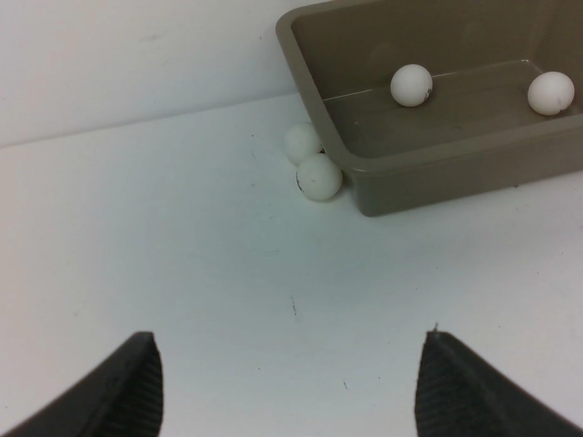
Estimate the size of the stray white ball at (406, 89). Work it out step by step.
Real size ≈ 3.9 cm
Edge pixels: (396, 100), (426, 70)
Apparent size = √((426 - 396)² + (100 - 70)²) = 42 px
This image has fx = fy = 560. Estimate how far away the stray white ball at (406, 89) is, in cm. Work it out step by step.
Depth = focal length × real size / apparent size = 560 × 3.9 / 42 = 52.0 cm
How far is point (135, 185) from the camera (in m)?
0.512
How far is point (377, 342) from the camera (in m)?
0.398
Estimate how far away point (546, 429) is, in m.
0.078
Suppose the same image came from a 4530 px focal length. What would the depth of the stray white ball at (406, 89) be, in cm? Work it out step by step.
Depth = focal length × real size / apparent size = 4530 × 3.9 / 42 = 420.6 cm
